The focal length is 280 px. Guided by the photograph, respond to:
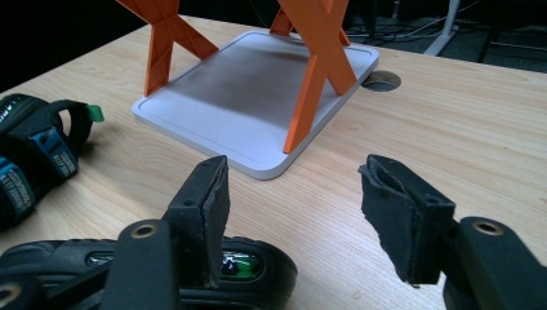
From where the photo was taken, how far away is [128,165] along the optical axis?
304mm

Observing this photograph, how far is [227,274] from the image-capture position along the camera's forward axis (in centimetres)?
13.9

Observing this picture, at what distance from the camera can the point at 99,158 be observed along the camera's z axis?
1.053ft

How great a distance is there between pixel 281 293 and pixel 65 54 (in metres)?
0.703

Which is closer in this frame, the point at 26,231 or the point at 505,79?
the point at 26,231

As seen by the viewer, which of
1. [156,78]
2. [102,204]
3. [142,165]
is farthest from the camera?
[156,78]

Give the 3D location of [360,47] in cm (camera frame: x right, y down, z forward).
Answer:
(12.3, -15.1, 39.2)

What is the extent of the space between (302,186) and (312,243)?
0.181 feet

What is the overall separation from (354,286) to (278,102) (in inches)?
8.29

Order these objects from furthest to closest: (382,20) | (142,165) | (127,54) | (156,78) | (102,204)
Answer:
(382,20) > (127,54) > (156,78) > (142,165) > (102,204)

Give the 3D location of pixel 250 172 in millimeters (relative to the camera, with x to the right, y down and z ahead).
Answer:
(-21, 16, 261)

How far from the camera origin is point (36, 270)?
5.32 inches

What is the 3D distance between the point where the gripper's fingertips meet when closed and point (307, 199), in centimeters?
13.3

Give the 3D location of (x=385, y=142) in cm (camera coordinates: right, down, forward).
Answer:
(11.0, -1.2, 27.5)

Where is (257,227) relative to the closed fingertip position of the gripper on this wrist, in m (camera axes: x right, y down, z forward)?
(-0.022, 0.053, 0.115)

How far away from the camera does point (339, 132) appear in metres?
0.294

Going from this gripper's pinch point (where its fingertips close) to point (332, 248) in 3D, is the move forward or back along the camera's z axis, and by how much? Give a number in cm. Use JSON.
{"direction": "forward", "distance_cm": 9.4}

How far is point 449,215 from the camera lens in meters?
0.069

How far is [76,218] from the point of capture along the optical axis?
0.262 meters

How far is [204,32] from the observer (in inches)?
21.52

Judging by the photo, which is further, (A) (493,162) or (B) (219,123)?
(B) (219,123)

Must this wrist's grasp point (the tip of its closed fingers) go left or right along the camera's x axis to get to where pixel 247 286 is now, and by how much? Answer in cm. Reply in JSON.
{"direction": "left", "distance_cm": 2.1}

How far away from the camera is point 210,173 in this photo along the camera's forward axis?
8.9 cm

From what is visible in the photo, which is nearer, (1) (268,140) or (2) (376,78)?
(1) (268,140)

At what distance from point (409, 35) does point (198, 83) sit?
1868mm

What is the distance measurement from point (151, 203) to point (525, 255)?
26.5 centimetres

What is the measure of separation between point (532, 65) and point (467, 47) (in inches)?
13.24
